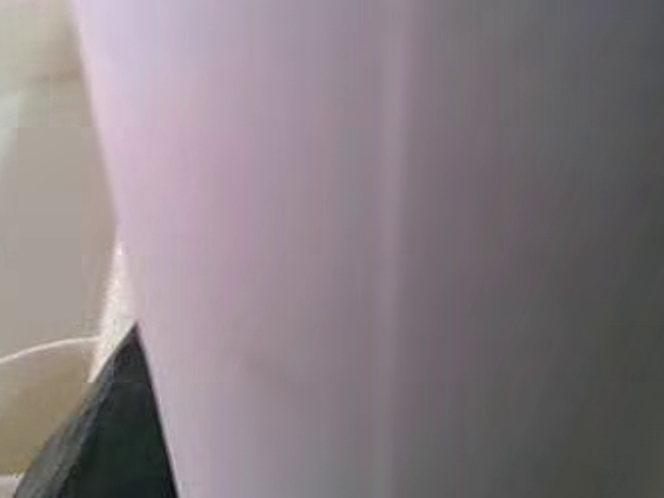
the spot at (403, 66) z-depth (inches) ... 1.8
real distance the spot at (403, 66) to the spot at (479, 174) (inches) ... 0.3
the spot at (216, 24) to the spot at (361, 228) straight line (inches) ... 0.6
